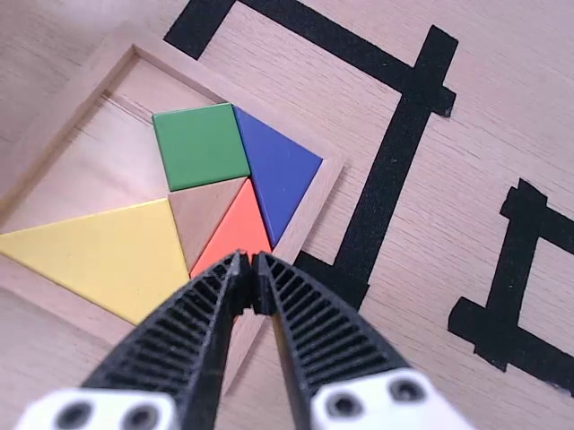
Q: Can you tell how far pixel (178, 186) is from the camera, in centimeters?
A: 17.2 centimeters
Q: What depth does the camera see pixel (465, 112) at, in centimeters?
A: 22.5 centimeters
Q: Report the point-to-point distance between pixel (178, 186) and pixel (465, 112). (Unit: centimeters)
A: 16.1 centimeters
